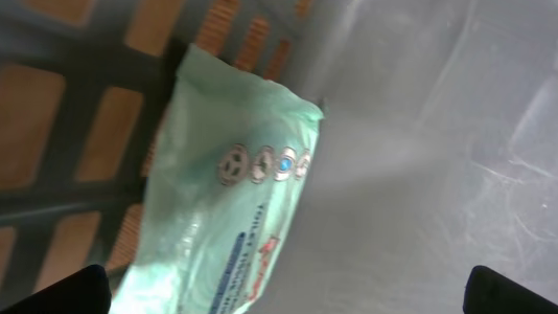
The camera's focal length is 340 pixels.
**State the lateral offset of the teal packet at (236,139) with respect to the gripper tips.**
About 1.4 cm left.

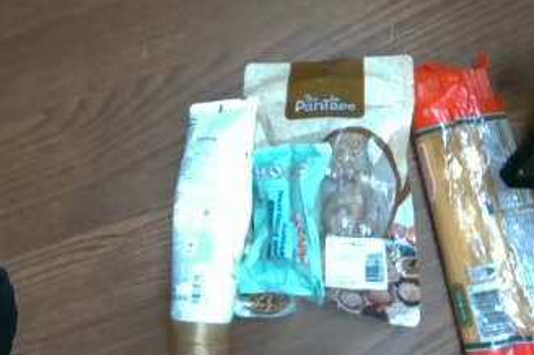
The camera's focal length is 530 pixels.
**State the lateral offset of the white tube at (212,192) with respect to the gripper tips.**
About 6.2 cm left.

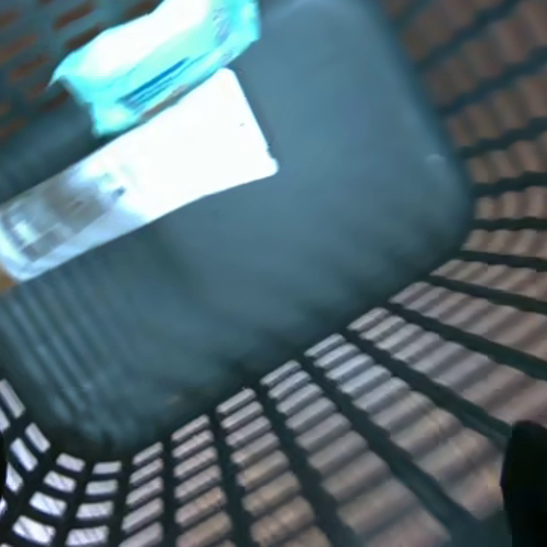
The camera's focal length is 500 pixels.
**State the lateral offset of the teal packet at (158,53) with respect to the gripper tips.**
About 5.1 cm left.

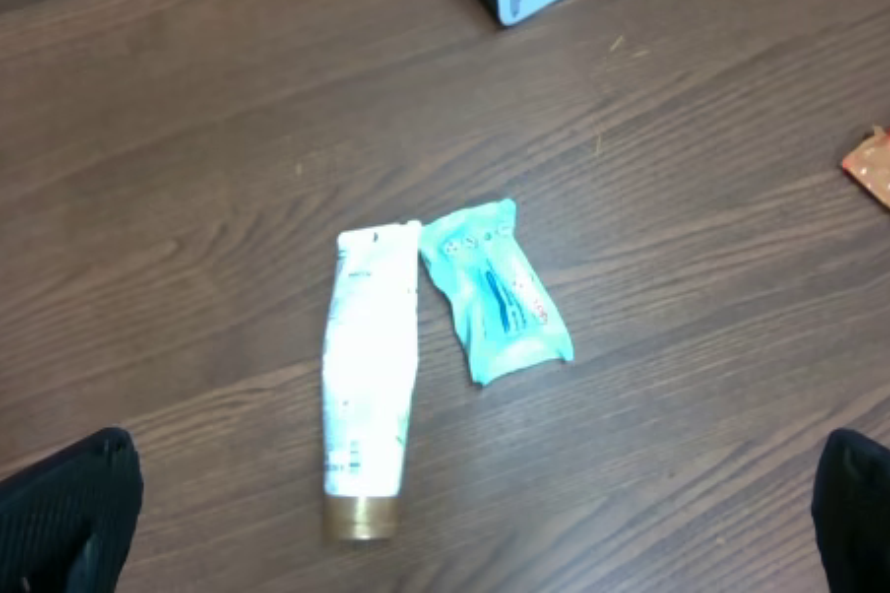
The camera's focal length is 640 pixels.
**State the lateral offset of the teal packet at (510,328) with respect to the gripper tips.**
About 3.1 cm right.

